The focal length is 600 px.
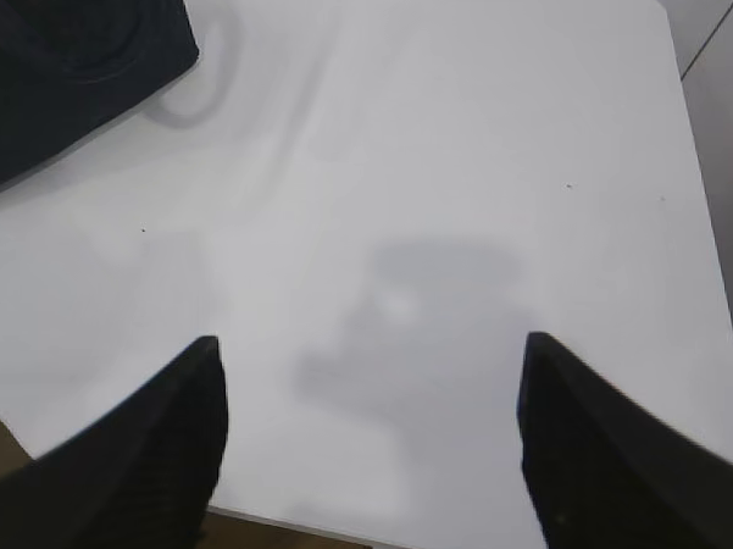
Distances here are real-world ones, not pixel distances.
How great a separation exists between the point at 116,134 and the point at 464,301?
0.911 feet

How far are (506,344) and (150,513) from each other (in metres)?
0.323

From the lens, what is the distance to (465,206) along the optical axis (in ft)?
1.453

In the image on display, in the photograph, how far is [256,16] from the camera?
53.1 centimetres

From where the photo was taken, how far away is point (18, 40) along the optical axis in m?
0.338

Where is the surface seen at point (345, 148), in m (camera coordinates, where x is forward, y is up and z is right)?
(0.459, 0.098, -0.016)

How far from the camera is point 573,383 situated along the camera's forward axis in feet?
0.319

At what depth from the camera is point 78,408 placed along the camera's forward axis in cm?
33.4

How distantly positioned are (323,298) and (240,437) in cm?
9.9

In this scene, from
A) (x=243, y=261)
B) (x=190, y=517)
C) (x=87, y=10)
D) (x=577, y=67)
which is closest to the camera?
(x=190, y=517)

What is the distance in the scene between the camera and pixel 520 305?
403 millimetres

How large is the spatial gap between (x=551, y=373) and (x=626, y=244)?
0.378 metres

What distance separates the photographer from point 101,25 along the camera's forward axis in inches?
13.16

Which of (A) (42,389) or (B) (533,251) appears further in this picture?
(B) (533,251)

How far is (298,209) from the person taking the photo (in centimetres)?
42.3

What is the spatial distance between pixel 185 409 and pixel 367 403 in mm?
264

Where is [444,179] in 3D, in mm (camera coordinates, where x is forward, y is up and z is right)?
(454, 72, 60)

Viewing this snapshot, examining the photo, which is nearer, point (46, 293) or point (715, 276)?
point (46, 293)

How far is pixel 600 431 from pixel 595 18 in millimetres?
612

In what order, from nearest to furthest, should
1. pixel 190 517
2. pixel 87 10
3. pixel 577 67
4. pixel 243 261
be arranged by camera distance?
1. pixel 190 517
2. pixel 87 10
3. pixel 243 261
4. pixel 577 67

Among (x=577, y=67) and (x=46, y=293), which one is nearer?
(x=46, y=293)

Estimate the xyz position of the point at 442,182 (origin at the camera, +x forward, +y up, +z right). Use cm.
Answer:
(45.2, 7.0, 5.8)

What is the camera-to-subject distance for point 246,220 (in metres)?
0.412
